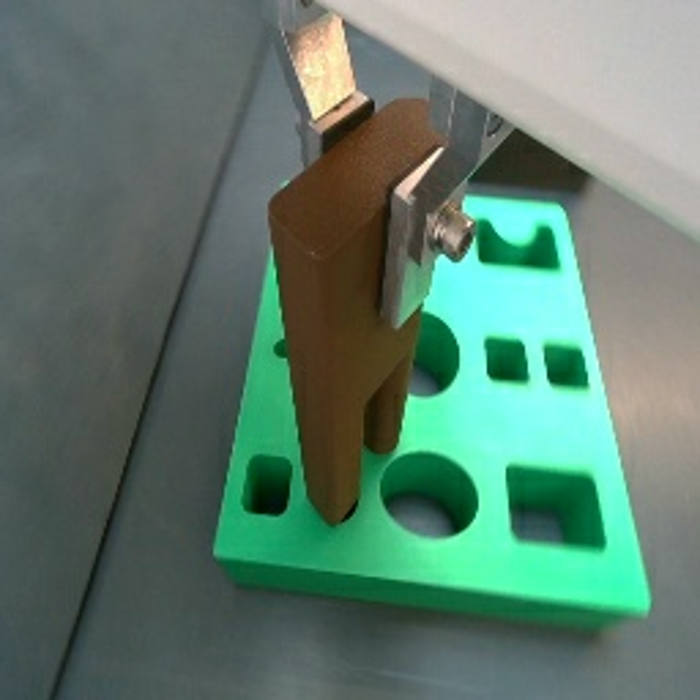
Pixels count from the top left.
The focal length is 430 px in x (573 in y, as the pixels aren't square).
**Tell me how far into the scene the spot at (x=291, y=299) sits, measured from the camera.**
131 millimeters.

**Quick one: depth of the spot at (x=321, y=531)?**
238 millimeters.

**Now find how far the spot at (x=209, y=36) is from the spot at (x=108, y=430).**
341 millimeters.

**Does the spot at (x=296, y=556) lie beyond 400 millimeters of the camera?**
Nope.

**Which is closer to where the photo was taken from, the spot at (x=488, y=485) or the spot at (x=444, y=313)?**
The spot at (x=488, y=485).

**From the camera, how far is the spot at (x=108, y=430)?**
296 millimeters.

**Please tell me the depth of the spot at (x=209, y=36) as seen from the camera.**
460 millimeters.

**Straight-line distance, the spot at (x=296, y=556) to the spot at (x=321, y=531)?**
17 millimeters.

